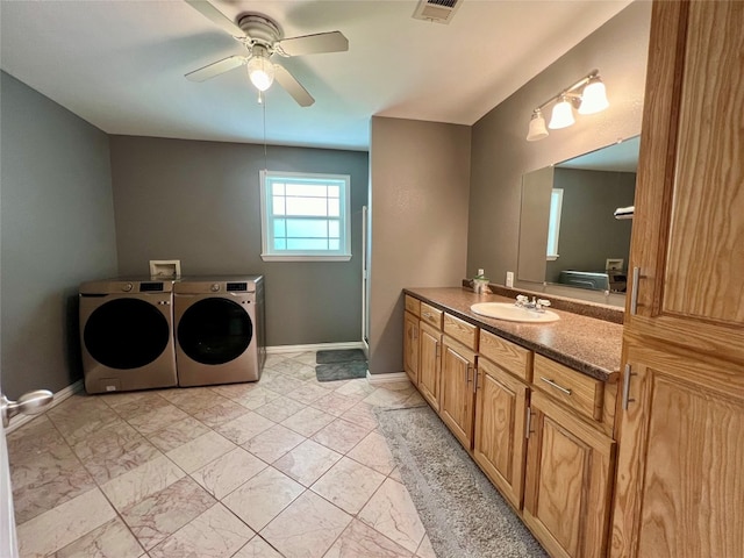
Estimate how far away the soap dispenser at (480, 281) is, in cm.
247.9
